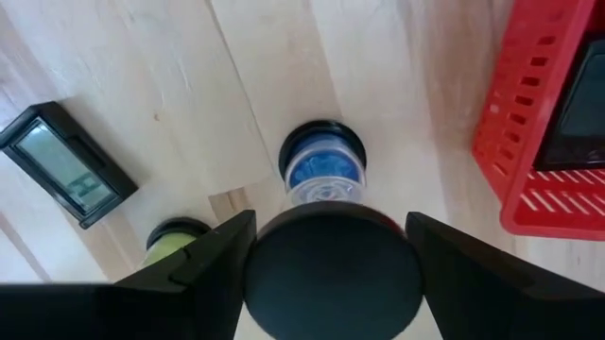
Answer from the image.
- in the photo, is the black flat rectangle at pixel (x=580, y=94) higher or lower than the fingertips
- higher
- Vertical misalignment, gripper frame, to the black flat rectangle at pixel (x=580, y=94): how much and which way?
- up: 42mm
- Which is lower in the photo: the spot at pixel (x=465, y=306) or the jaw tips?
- the spot at pixel (x=465, y=306)
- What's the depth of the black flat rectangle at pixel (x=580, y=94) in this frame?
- 125mm
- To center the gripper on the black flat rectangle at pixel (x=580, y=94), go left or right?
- right
